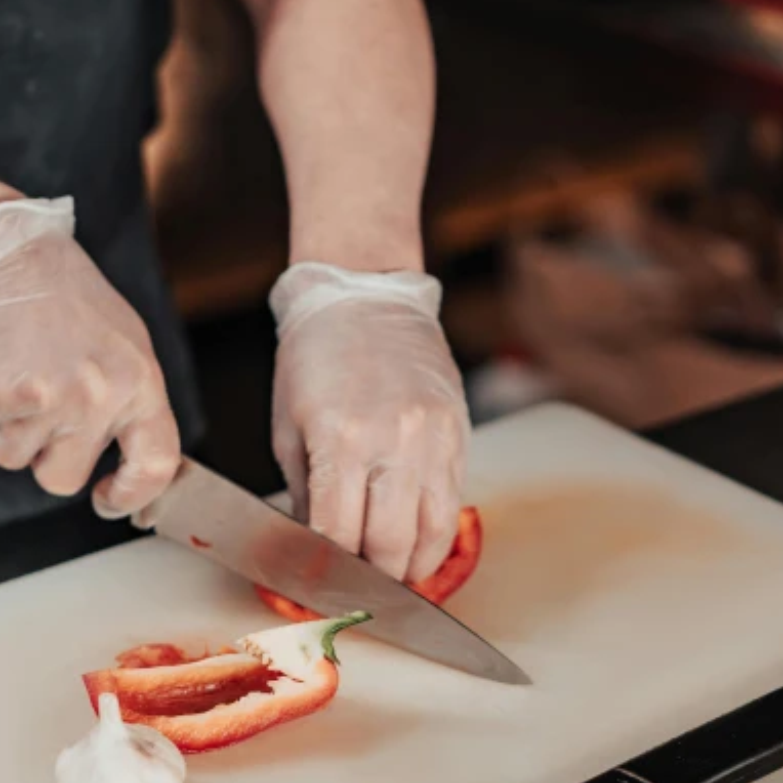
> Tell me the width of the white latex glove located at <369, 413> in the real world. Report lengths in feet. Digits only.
0.3
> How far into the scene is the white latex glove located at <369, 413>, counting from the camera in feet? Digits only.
4.3
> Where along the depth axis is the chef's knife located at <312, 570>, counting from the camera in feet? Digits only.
4.3
